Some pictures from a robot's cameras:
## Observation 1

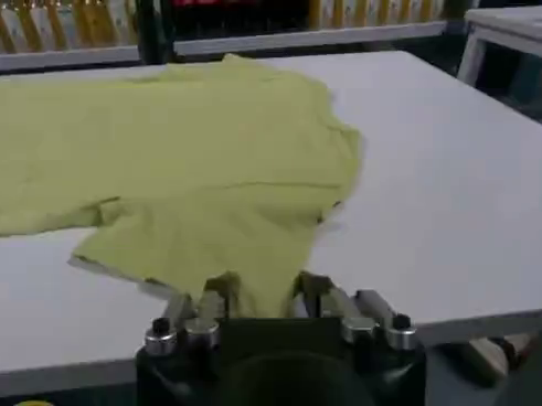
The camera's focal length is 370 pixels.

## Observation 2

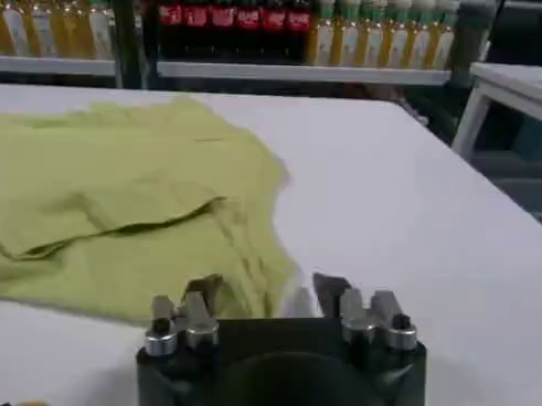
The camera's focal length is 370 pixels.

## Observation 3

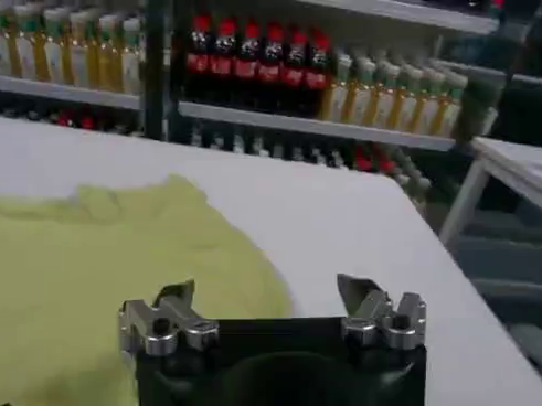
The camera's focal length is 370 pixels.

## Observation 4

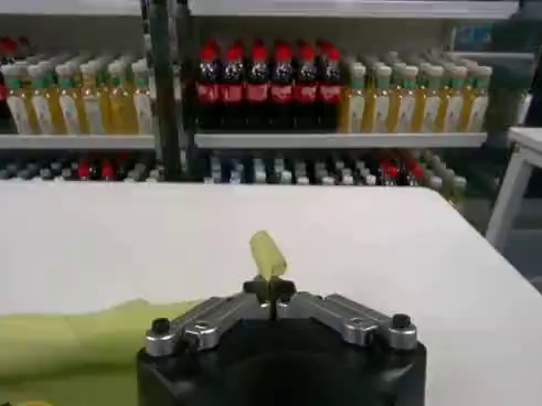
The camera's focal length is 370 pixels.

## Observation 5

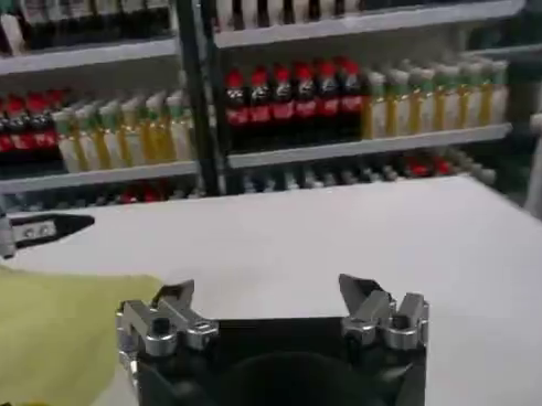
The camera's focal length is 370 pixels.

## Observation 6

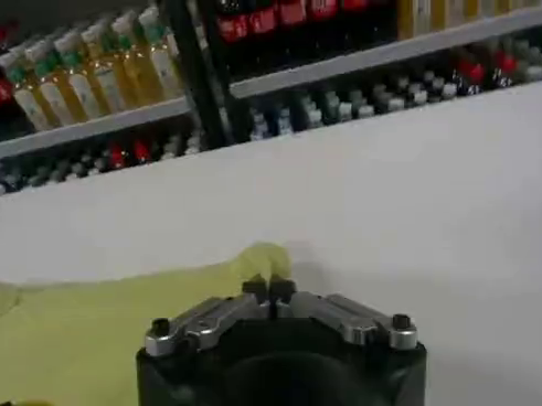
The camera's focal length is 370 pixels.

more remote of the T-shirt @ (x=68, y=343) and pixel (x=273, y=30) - pixel (x=273, y=30)
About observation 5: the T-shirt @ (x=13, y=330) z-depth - 0.37 m
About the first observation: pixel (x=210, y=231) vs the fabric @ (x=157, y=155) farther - the fabric @ (x=157, y=155)
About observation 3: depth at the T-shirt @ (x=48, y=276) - 0.31 m
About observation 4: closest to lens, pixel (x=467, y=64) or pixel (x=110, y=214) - pixel (x=110, y=214)
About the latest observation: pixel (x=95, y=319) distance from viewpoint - 0.26 m
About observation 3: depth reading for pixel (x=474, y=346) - 0.33 m
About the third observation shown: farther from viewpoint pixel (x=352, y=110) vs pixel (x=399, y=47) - pixel (x=399, y=47)
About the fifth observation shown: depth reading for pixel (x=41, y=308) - 0.40 m
